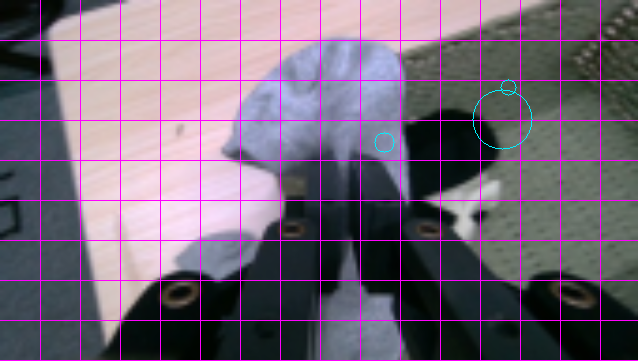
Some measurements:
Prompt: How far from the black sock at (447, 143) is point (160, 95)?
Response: That's roughly 0.314m.

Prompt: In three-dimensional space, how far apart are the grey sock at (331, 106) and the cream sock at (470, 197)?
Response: ~0.206m

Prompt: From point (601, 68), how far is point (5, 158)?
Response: Somewhere around 1.491m.

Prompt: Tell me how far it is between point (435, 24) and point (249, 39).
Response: Estimated: 0.238m.

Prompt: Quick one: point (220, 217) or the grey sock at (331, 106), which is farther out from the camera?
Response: It's point (220, 217).

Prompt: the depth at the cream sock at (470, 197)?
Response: Around 0.288m.

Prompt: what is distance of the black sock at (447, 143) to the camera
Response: 0.316m, roughly.

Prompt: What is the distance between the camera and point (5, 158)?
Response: The camera is 1.045m from point (5, 158).

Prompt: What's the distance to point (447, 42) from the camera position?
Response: 0.251m from the camera.

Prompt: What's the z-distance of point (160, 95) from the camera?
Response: Estimated at 0.367m.

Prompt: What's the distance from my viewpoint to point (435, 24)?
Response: Roughly 0.418m from the viewpoint.

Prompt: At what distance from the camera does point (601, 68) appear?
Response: Close to 0.359m.

